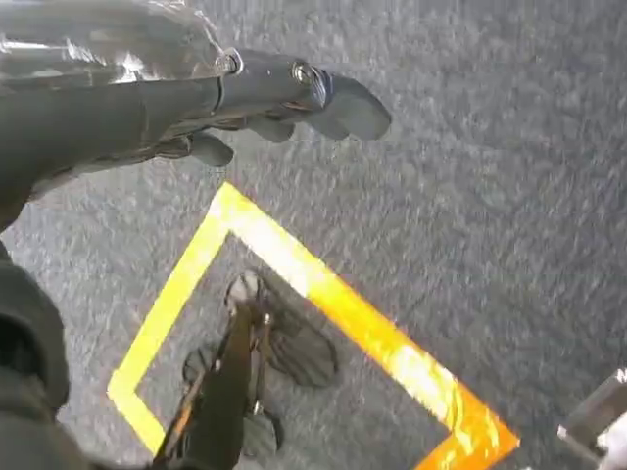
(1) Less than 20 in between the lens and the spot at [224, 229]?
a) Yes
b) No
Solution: b)
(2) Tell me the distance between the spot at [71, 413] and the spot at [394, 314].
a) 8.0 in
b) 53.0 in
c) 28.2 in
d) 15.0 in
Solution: c)
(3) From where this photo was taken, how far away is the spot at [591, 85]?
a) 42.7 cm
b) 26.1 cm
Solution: a)
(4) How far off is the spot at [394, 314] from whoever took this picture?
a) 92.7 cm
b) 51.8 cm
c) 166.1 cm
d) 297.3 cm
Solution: b)
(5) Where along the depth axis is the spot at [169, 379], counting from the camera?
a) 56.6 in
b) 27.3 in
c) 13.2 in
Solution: b)
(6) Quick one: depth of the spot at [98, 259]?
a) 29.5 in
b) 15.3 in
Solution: a)
